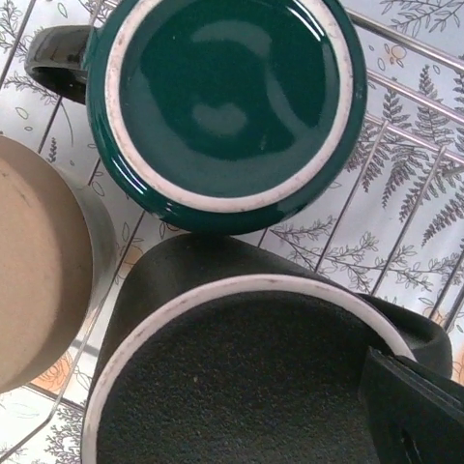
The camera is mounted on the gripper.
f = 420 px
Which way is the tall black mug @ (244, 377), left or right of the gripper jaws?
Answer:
right
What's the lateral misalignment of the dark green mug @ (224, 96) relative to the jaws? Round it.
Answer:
right by 1 centimeter
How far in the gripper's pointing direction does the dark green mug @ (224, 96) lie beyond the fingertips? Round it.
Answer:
roughly 5 centimeters
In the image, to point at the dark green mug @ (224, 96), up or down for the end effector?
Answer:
up
